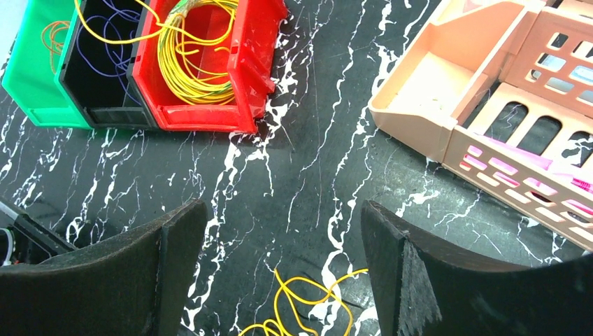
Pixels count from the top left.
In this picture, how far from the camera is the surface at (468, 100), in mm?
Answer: 190
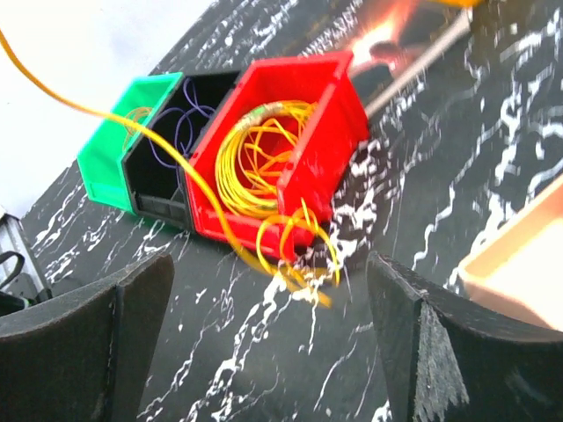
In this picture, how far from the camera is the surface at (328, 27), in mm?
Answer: 497
